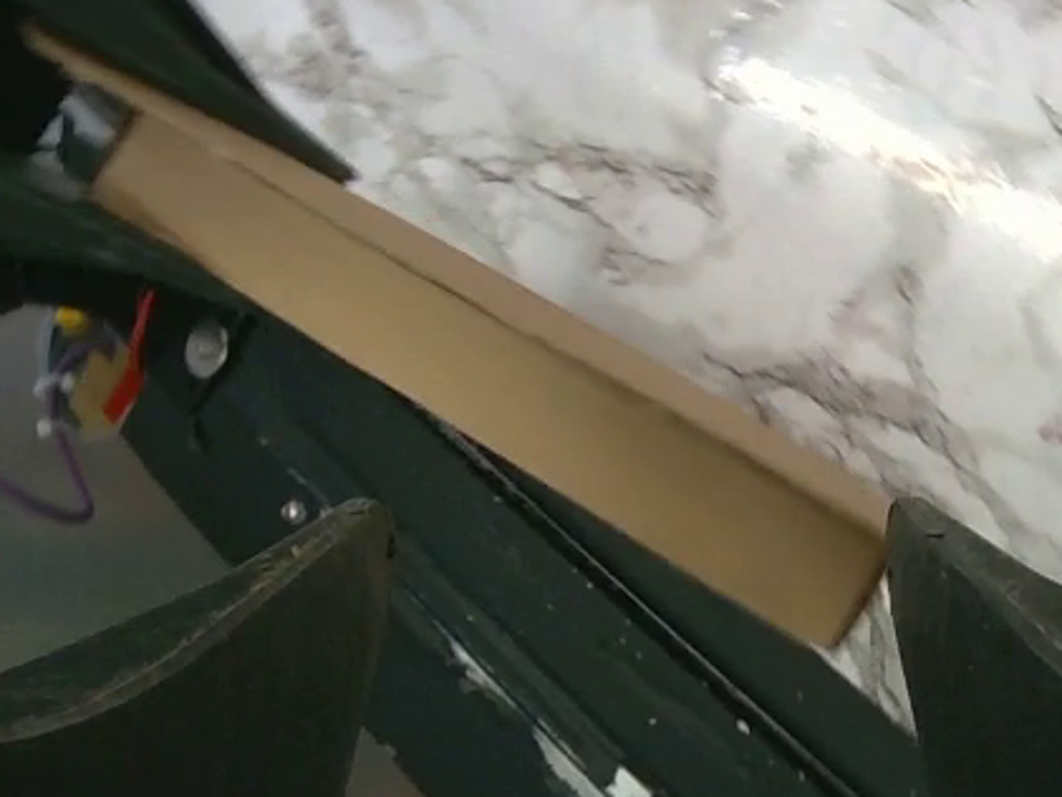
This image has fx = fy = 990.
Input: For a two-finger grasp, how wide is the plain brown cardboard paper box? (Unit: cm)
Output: 3.3 cm
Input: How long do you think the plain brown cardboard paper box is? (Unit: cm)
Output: 19.2 cm
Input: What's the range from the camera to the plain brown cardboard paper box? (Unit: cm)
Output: 21.6 cm
